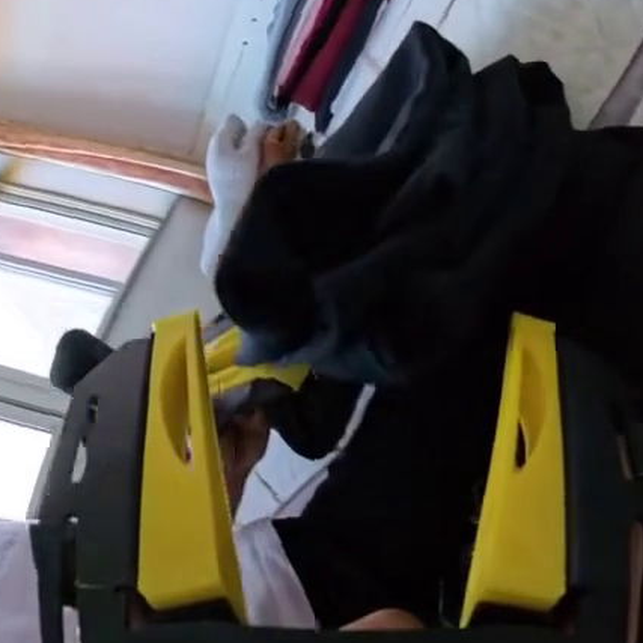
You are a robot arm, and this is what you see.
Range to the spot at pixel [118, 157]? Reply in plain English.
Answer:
The spot at pixel [118, 157] sits about 2.07 metres away.
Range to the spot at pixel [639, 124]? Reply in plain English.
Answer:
The spot at pixel [639, 124] sits about 0.22 metres away.
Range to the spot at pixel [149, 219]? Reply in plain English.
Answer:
The spot at pixel [149, 219] sits about 2.37 metres away.
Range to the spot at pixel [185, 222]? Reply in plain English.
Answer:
The spot at pixel [185, 222] sits about 2.16 metres away.
